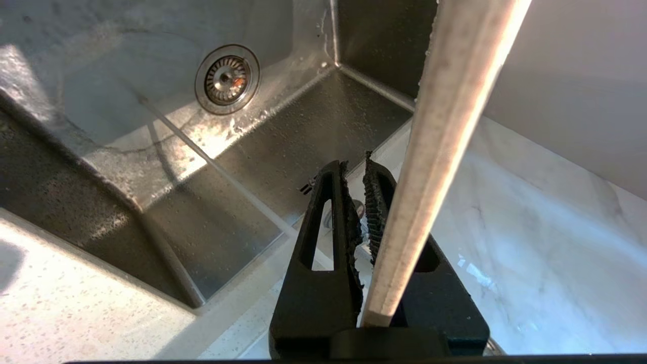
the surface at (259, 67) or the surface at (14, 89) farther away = surface at (259, 67)
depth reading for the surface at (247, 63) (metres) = 0.523
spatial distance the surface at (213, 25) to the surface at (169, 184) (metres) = 0.264
